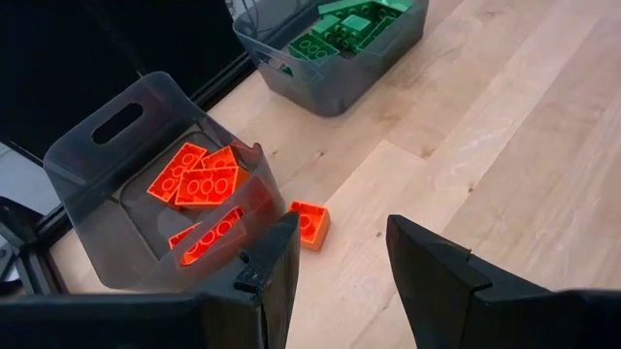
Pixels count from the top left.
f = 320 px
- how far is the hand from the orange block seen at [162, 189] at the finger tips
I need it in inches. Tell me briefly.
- approx 9.7 in
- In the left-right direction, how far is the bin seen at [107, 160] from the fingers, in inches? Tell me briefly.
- It's 8.9 in left.
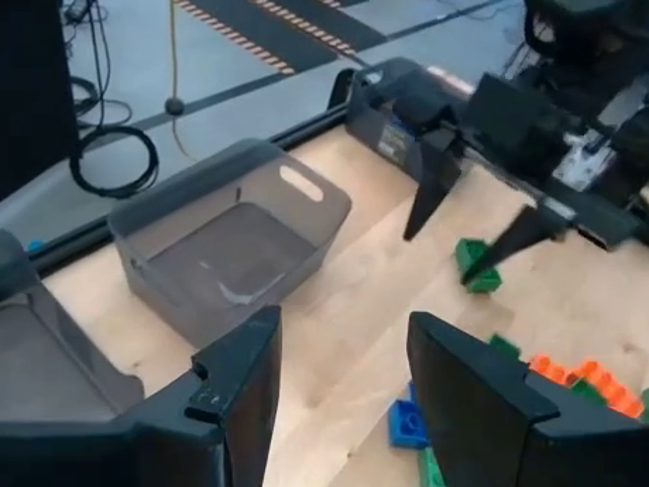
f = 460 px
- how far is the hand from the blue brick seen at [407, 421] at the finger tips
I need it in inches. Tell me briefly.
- approx 11.7 in
